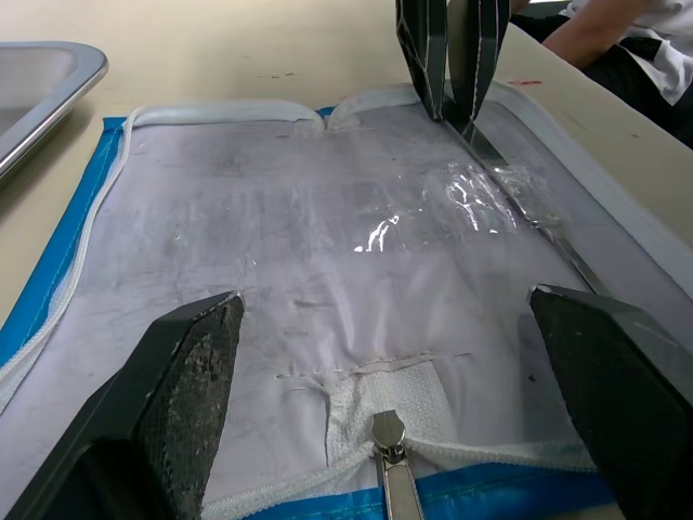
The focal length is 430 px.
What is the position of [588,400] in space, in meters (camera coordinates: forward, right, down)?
(0.076, 0.043, 0.026)

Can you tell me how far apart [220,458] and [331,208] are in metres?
0.076

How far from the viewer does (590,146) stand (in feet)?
0.519

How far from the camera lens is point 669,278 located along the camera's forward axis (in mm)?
105

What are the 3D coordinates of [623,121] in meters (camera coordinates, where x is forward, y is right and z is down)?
(0.172, 0.112, -0.054)

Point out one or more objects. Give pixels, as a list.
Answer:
- person (616, 44)

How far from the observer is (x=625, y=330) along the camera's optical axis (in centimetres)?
6.9

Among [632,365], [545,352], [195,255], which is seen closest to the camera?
[632,365]

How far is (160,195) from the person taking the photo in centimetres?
14.0

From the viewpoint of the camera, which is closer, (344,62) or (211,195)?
(211,195)

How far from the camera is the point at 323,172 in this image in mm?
145

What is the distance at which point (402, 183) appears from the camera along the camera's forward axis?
0.139 metres

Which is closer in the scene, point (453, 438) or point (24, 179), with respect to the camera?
point (453, 438)

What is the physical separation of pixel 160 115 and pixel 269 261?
0.101m

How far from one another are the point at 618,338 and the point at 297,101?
164mm

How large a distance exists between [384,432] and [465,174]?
91mm

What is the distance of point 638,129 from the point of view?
0.548 feet

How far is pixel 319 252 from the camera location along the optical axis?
11.8 cm
